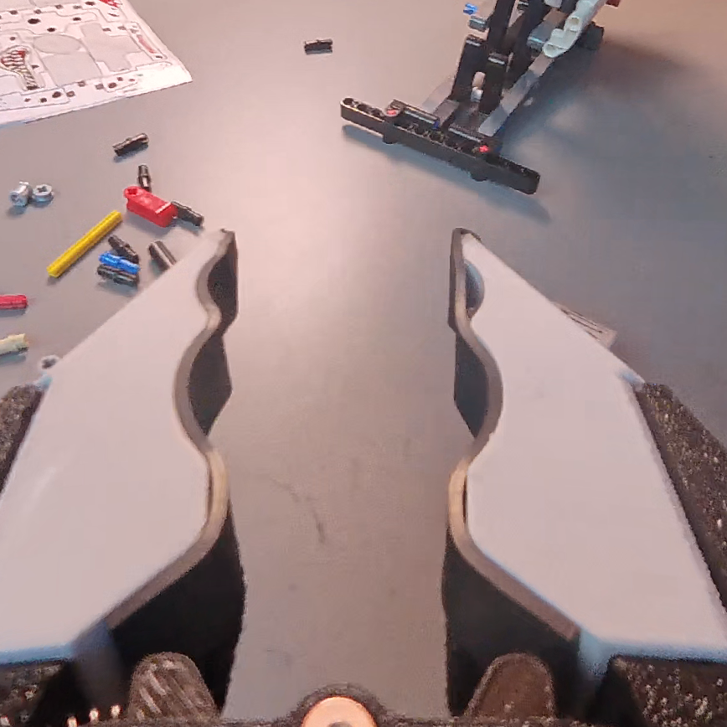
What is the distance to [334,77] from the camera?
1.153 feet

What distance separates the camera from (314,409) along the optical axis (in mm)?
224

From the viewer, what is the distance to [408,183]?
300 millimetres

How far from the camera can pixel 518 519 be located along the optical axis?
7.7 cm

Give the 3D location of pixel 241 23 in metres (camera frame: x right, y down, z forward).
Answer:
(-0.072, -0.203, 0.382)

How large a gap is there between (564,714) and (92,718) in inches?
1.81

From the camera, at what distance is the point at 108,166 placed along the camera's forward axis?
29.5 cm

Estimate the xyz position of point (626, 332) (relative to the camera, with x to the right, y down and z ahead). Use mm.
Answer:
(98, -13, 253)

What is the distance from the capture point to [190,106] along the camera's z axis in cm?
32.7

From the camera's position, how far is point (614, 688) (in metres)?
0.07

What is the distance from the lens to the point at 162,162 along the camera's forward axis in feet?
0.98

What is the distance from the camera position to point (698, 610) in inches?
2.69

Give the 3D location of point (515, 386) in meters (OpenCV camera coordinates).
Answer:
(0.021, 0.002, 0.096)
